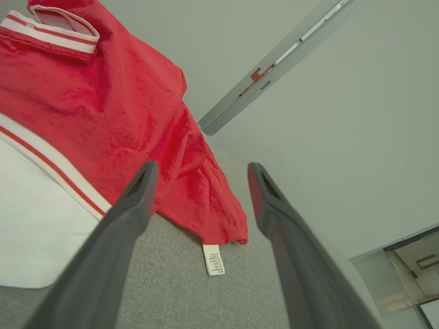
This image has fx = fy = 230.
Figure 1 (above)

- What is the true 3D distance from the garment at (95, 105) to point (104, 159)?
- 0.049 meters.
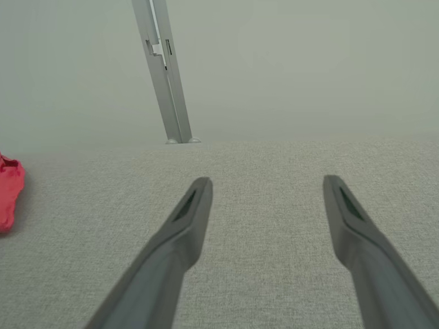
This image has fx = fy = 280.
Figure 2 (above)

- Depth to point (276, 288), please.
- 0.217 meters.
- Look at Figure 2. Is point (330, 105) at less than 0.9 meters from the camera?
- Yes.
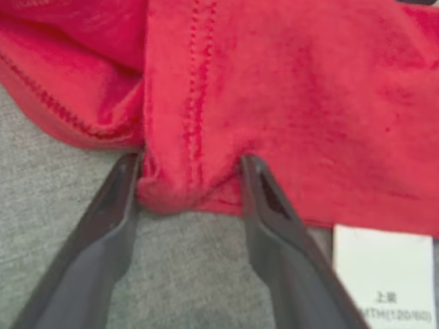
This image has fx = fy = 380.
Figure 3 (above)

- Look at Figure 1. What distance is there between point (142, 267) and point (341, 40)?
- 0.709 meters.
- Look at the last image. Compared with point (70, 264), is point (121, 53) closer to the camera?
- No.
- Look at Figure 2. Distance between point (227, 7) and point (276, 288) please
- 0.609 meters.
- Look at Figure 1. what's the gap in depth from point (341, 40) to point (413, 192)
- 0.301 meters.
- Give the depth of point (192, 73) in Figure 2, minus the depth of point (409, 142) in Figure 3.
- 0.599 meters.
